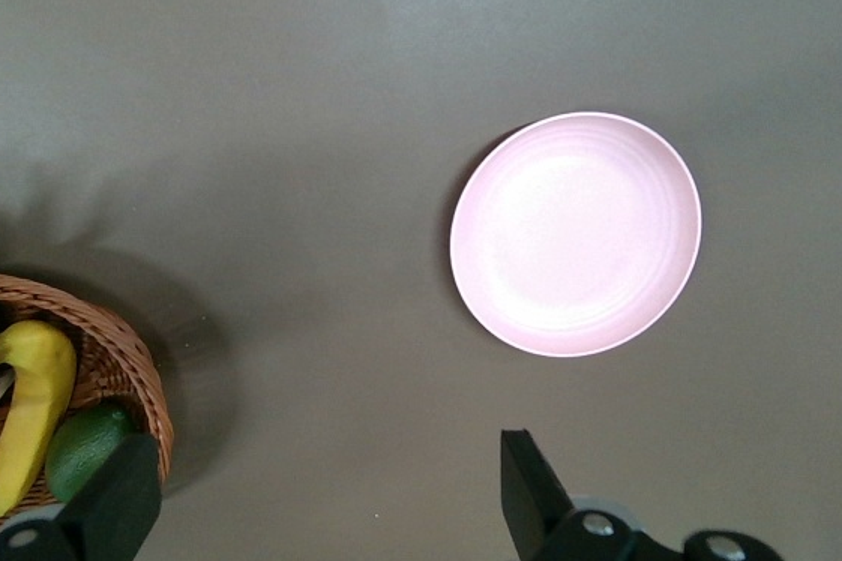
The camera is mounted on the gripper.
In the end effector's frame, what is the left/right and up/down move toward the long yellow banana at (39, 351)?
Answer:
0.218 meters to the left, 0.053 meters down
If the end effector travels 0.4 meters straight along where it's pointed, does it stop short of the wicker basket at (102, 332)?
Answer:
no
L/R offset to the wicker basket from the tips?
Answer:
0.175 meters to the left
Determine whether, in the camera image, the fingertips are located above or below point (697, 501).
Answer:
above
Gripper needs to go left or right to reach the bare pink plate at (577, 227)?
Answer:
right
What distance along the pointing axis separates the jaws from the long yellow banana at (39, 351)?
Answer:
about 0.239 meters
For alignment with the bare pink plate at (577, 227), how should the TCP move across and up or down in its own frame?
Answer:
0.181 meters to the right, 0.027 meters up
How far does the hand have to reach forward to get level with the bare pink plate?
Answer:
about 0.305 meters
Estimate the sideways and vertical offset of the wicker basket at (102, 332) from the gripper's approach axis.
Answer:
0.175 meters to the left, 0.041 meters down
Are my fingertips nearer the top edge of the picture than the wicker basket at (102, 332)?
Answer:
no
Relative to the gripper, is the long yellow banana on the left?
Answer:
yes
